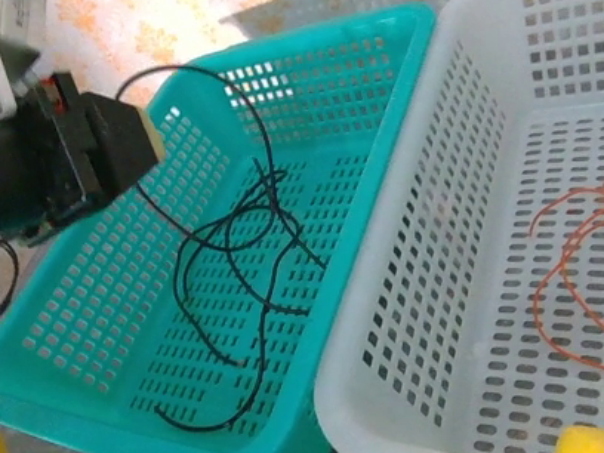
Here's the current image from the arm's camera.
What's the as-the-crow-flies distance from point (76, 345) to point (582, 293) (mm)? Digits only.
347

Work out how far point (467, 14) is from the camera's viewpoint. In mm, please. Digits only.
407

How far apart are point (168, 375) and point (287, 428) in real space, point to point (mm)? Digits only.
219

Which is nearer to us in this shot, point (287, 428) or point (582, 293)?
point (287, 428)

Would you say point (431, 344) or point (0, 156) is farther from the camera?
point (431, 344)

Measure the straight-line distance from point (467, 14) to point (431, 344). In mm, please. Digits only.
233

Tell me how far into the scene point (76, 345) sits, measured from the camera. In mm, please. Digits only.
426

